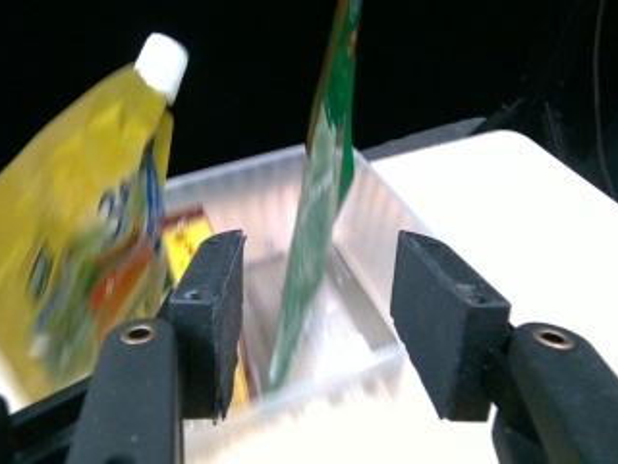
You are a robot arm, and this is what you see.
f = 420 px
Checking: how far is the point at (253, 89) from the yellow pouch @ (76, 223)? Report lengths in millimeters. 784 millimeters
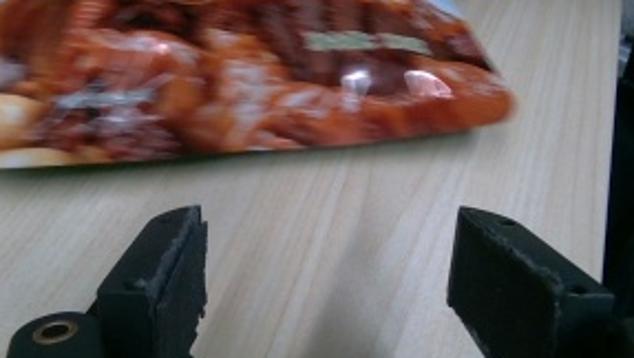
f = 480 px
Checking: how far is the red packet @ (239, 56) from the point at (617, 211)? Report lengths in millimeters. 208 millimeters
